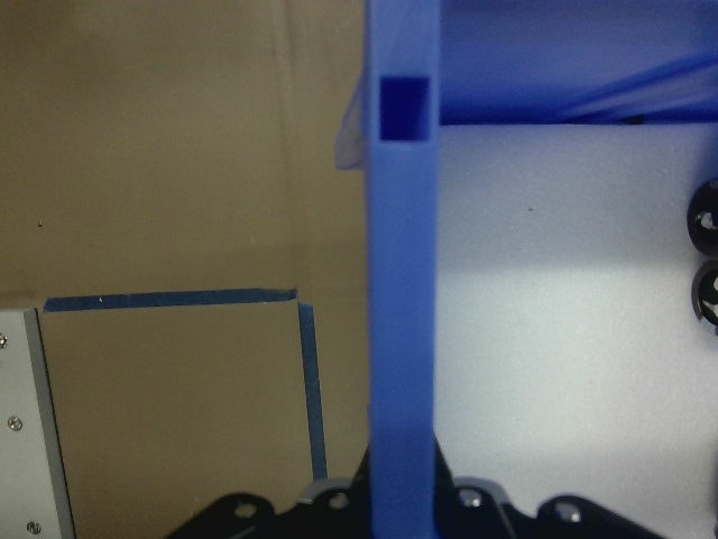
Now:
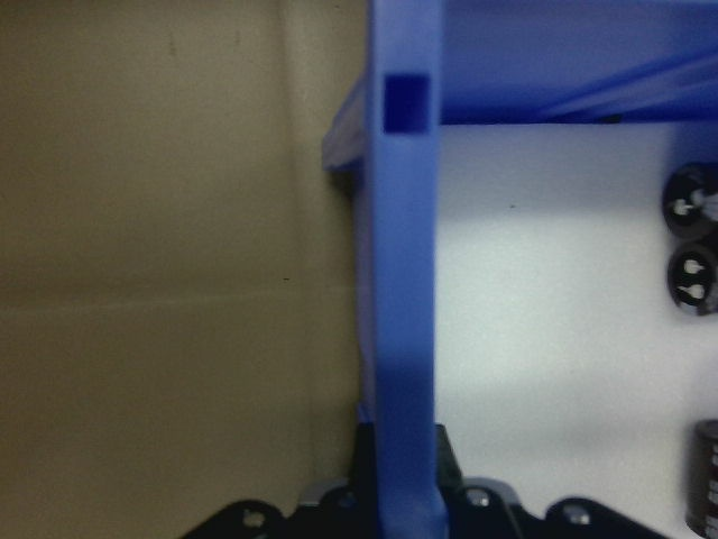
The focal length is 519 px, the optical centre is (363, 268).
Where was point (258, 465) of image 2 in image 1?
[231, 46]
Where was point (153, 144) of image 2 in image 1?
out of view
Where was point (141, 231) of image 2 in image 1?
out of view
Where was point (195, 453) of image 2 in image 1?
[186, 34]
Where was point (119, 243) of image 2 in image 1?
out of view
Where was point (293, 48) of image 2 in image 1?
out of view
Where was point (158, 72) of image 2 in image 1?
out of view
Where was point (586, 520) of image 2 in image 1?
on the gripper
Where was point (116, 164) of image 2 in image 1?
out of view
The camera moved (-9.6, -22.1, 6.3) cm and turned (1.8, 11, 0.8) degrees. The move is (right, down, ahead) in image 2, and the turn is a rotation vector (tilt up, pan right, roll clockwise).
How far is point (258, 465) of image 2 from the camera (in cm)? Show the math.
In image 1: (231, 46)
Lens distortion: small
With the camera's turn undone = (231, 46) rotated by (-1.8, -11, -0.8) degrees = (117, 53)
Parallax in y = 53 - 465 = -412 px
Pixels from centre = 53 - 268 = -215 px
Depth = (focal length * move down - pixels from centre * move ahead) / parallax = (519 * (-22.1) - (-215) * 6.3) / (-412) = (-11469.9 - (-1354.5)) / (-412) = -10115.4 / (-412) = 24.6 cm
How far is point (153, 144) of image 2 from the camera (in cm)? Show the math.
In image 1: out of view, so can't triangulate
Estimated depth: about 22.2 cm
